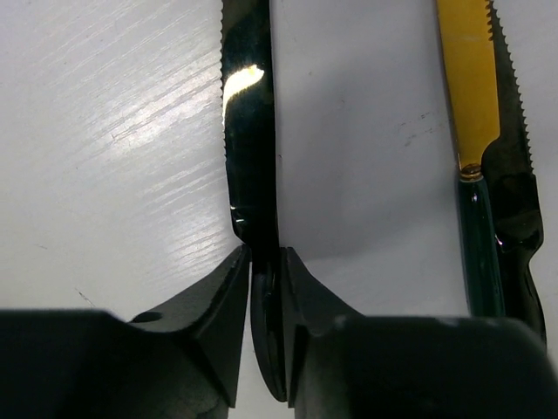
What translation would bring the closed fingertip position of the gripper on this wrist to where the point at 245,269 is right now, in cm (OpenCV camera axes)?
(-0.5, 0.3, -2.9)

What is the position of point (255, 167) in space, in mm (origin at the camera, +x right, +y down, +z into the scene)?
(-8, -17, 128)

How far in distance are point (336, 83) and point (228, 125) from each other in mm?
41

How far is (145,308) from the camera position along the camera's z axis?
0.543 ft

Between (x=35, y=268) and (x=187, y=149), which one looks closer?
(x=187, y=149)

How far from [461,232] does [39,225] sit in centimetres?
18.0

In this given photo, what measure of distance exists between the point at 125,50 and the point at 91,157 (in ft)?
0.144

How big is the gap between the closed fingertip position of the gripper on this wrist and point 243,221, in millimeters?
21

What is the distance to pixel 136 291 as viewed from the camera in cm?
16.1

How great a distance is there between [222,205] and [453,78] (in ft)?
0.315

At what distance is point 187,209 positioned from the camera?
0.467 feet

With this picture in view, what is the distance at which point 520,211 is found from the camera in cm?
13.3

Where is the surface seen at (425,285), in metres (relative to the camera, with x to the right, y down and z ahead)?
(0.067, 0.033, 0.154)

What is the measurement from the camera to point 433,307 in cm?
15.9

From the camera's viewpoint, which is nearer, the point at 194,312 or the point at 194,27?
the point at 194,312

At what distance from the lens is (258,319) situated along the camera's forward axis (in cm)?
15.0

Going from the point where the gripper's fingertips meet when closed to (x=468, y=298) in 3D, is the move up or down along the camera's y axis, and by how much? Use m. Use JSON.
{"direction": "down", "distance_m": 0.022}

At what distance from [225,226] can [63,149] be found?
70 millimetres

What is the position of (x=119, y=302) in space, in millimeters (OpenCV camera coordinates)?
(-76, 44, 164)

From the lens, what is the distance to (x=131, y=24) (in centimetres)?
11.4

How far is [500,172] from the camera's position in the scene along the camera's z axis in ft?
0.417

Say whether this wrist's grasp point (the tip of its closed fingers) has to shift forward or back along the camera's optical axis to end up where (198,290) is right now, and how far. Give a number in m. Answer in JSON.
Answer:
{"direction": "back", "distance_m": 0.057}

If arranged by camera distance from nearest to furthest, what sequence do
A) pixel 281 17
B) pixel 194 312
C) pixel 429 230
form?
pixel 194 312 → pixel 281 17 → pixel 429 230

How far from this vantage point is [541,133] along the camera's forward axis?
0.125m

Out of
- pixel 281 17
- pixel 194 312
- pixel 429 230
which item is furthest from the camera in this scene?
pixel 429 230

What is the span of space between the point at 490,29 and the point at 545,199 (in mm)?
72
